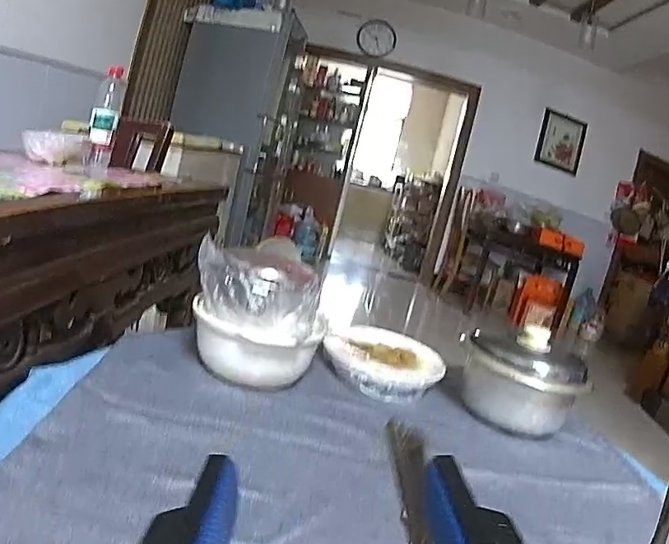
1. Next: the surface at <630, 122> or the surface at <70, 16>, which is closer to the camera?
The surface at <70, 16>
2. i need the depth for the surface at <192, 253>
1.0 metres
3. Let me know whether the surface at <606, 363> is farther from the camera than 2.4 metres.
Yes
